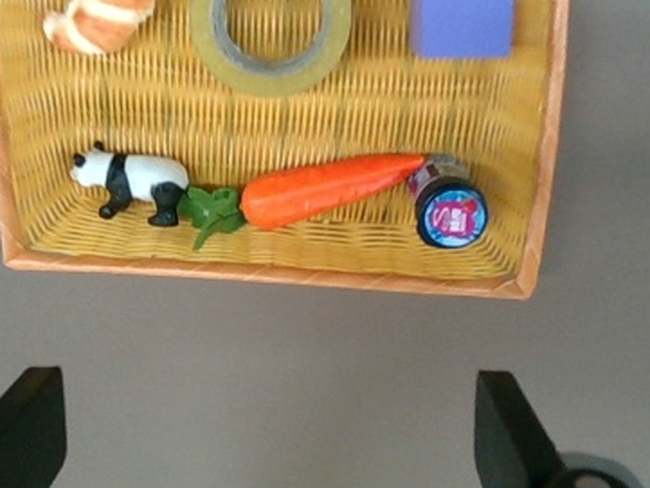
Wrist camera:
Before grasping, in my camera's picture, do I need to go up or down to point straight at the basket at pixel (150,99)?
up

Measure the sideways offset of the tape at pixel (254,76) from the jaws. (in centimeters) Positive means left.
3.1

Advance the TCP 17 cm along its approach direction: would it remain short of the tape? Write 1 for yes and 0 for no.
1

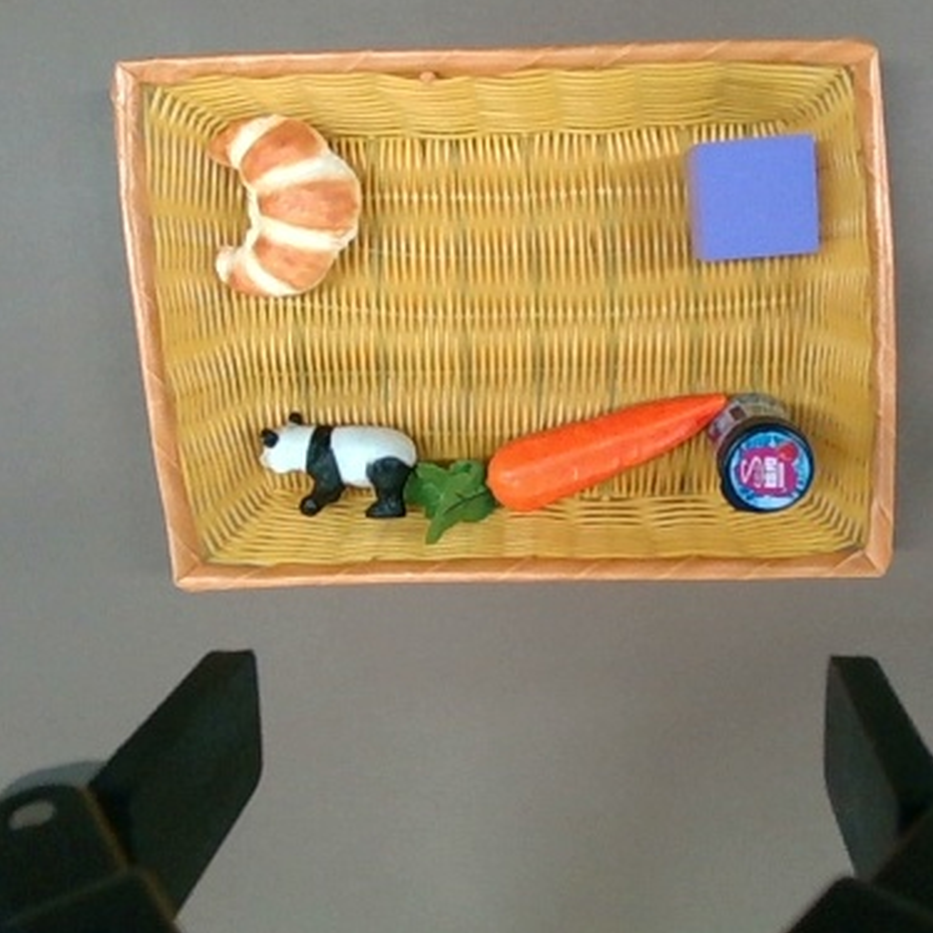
Before grasping, in my camera's picture, do I need to go up or down to point straight at the basket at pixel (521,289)?
up

Measure the sideways offset of the basket from the jaws. (in centimeters) Positive means left.
3.8

Advance the TCP 20 cm along its approach direction: would it remain short of the basket? Write 1 for yes and 0 for no.
1

